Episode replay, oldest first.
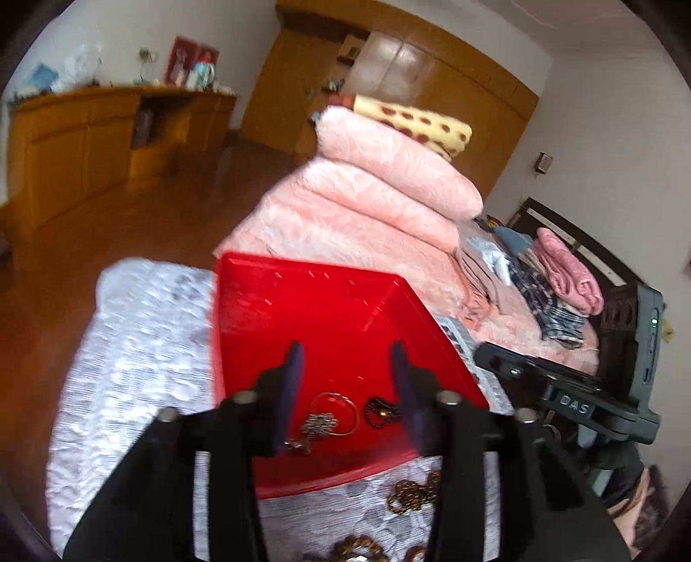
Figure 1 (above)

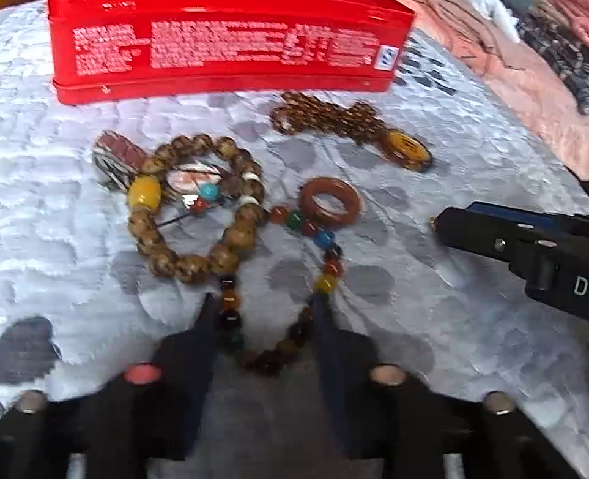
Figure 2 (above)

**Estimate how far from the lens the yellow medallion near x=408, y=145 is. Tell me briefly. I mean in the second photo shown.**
Maybe 214 mm.

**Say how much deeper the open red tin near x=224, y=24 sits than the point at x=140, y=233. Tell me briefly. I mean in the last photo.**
Something like 51 mm.

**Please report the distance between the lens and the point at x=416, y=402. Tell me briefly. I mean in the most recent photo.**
The point at x=416, y=402 sits about 71 mm away.

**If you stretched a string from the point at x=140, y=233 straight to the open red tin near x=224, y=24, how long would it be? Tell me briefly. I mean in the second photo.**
They're about 130 mm apart.

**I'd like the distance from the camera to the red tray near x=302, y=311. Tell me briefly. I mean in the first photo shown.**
About 333 mm from the camera.

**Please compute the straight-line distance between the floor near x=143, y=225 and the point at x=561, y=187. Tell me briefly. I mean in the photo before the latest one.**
I get 3302 mm.

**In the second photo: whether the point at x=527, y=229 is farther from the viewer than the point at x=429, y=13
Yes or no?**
No

